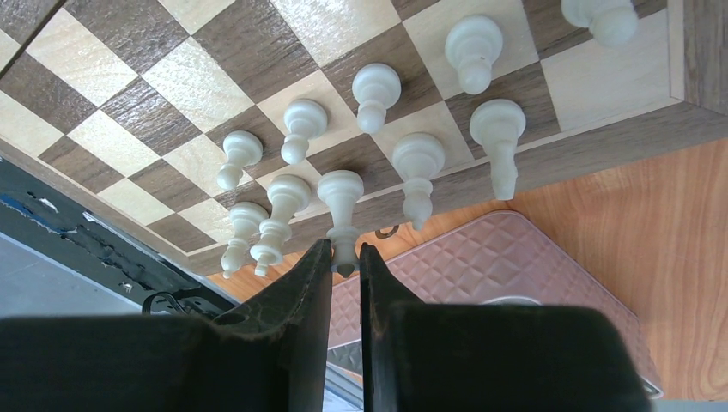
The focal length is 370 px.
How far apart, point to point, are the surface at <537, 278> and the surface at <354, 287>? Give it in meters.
Best guess: 0.129 m.
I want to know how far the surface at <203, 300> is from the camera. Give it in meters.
Around 0.340 m.
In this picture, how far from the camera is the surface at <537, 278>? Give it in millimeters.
175 mm or so.
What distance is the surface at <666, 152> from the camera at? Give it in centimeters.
Depth: 12.7 cm.
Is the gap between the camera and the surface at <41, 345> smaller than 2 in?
yes
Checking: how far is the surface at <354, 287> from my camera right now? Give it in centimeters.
26.4 cm, roughly.
